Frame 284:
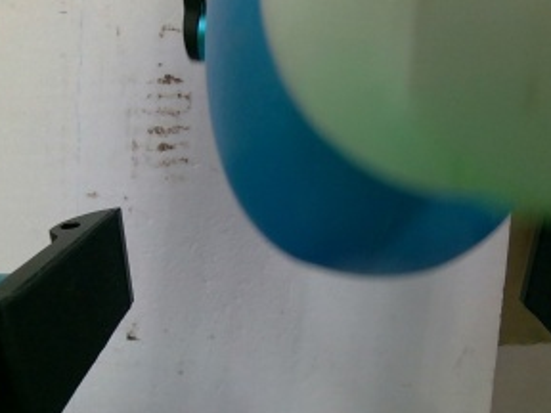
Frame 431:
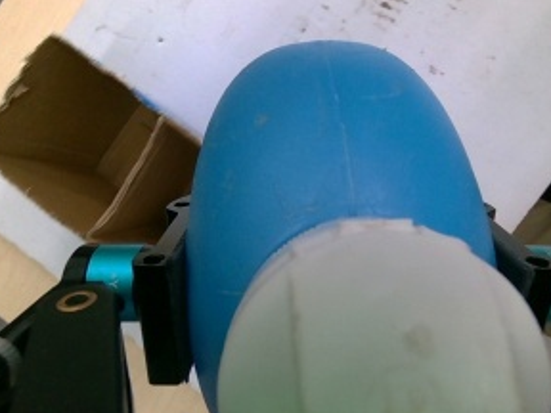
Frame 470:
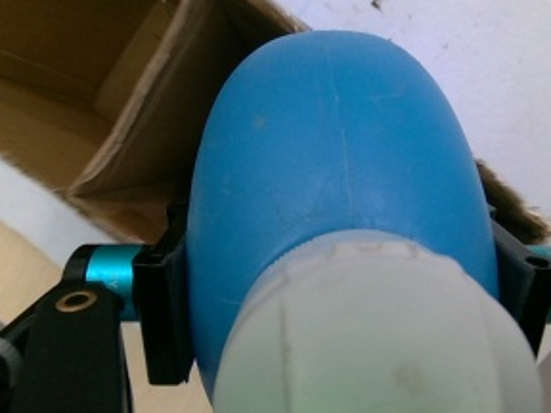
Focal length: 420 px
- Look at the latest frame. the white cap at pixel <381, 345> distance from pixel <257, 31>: 149 mm
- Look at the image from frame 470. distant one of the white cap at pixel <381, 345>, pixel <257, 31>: pixel <257, 31>
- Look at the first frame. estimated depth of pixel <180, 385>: 293 mm
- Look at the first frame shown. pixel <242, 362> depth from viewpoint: 291 mm
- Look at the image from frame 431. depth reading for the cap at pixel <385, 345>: 58 mm
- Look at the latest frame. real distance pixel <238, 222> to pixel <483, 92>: 270 mm
